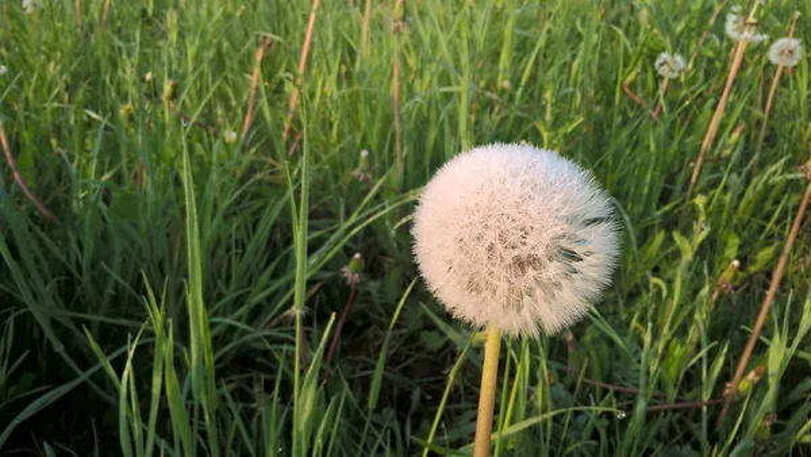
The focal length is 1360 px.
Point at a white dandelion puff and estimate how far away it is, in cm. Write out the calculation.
Position in the image: (515, 238)
Edges: (418, 208), (610, 271)
Apparent span = sqrt((610 - 418)^2 + (271 - 208)^2) = 202 px
True span ≈ 5.4 cm
Depth = focal length * true span / apparent span = 1360 * 5.4 / 202 = 36.4 cm
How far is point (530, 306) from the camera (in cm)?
36.5
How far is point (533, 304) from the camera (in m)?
0.365
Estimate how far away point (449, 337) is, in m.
0.508
